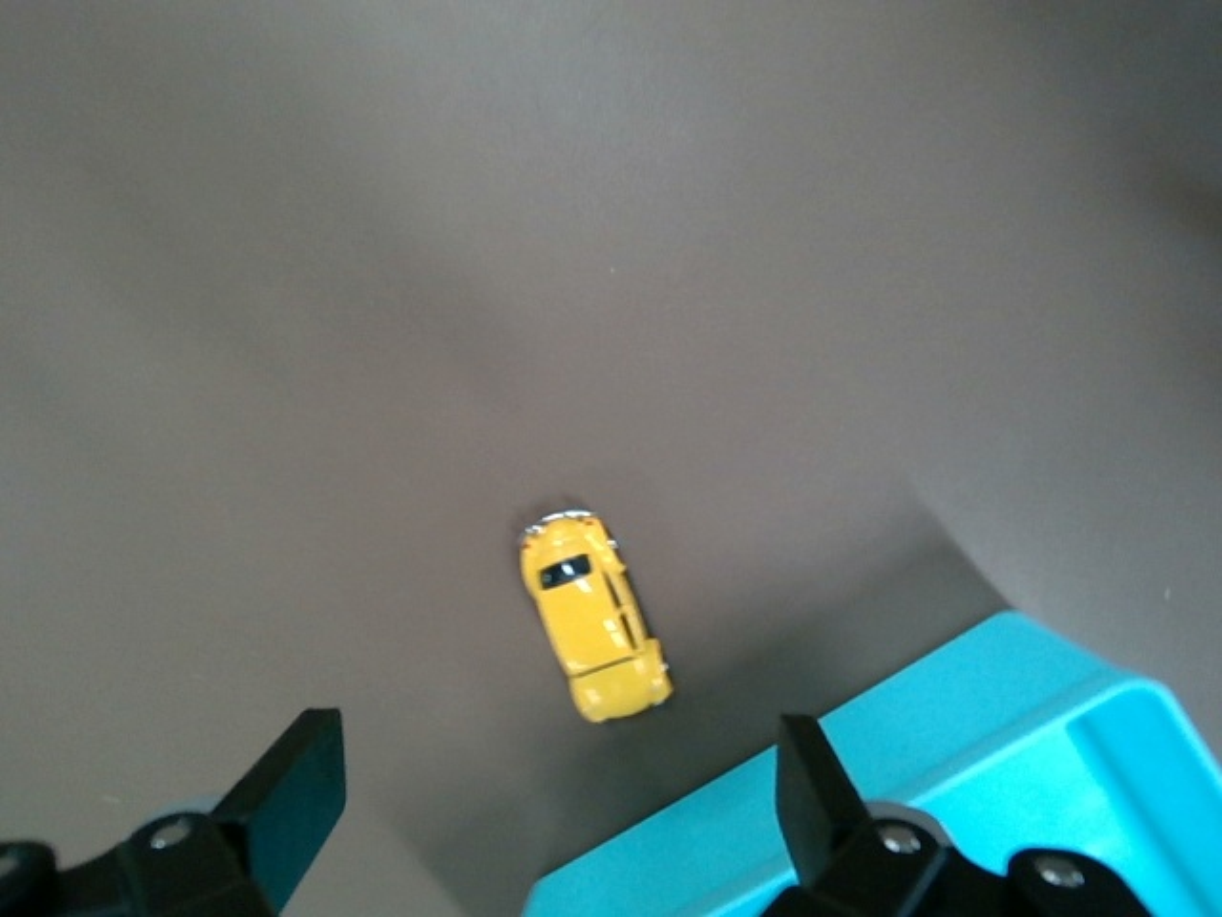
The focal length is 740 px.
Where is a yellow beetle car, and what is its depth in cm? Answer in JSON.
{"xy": [575, 574], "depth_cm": 35.0}
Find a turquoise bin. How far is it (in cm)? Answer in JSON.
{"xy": [1007, 734], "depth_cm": 28.1}
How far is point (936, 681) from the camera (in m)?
0.347
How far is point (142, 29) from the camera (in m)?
0.343
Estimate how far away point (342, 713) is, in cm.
39.5
